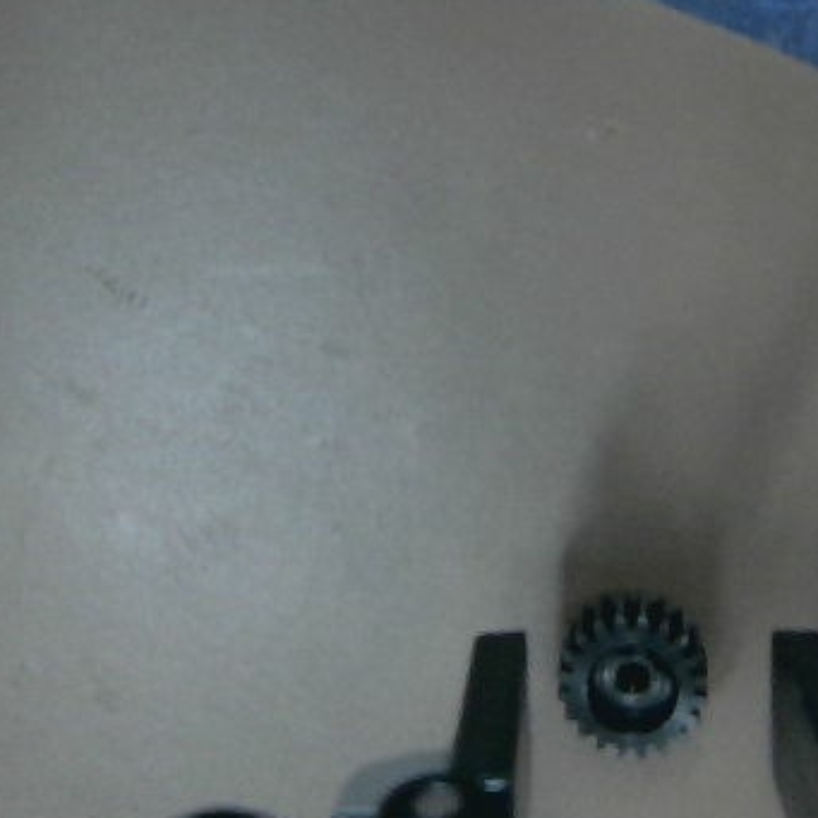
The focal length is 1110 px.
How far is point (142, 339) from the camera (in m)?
0.168
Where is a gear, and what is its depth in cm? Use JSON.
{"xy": [634, 658], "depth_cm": 16.0}
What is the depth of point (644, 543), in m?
0.165
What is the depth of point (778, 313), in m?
0.160
